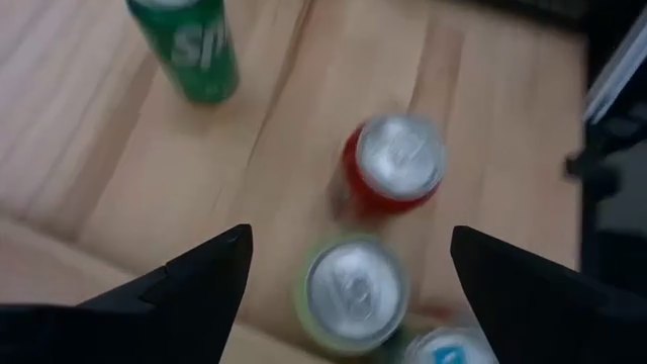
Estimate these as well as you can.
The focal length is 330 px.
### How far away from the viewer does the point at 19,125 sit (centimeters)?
Roughly 29.9 cm

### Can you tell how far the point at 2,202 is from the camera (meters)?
Roughly 0.277 m

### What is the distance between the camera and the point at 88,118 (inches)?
Roughly 12.1 in

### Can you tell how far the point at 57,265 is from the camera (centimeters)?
Roughly 22.9 cm

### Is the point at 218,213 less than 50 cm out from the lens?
Yes

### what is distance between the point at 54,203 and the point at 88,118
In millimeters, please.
Roughly 84 mm

